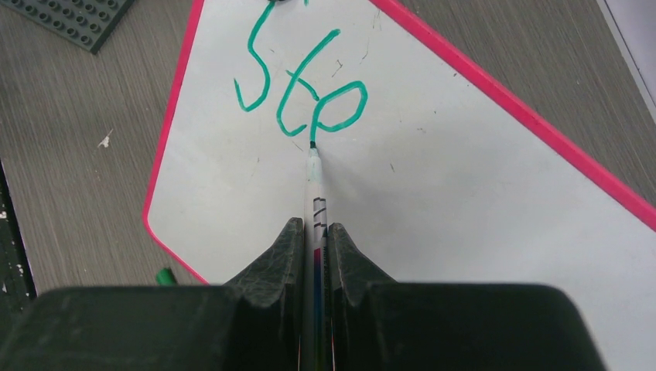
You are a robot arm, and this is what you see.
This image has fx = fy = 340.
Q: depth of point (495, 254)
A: roughly 0.162 m
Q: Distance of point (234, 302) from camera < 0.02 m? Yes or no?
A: no
